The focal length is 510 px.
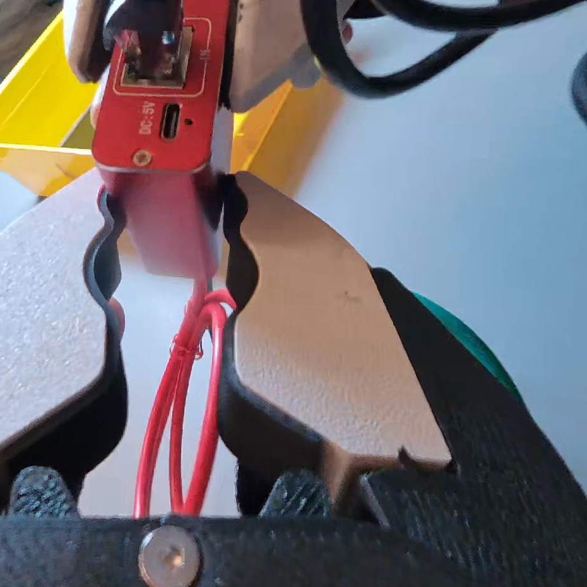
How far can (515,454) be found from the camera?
0.076m

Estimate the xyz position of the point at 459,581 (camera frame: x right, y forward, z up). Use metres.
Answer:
(0.014, 0.059, -0.026)

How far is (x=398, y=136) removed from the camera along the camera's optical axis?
0.375 m

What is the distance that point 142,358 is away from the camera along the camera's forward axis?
14.11 inches

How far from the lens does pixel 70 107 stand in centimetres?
52.7

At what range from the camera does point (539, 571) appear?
0.066 metres

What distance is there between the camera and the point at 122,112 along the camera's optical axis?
9.1cm

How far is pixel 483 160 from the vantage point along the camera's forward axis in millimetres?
342

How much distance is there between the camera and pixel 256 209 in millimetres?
109

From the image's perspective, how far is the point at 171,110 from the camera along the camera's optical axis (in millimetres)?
93
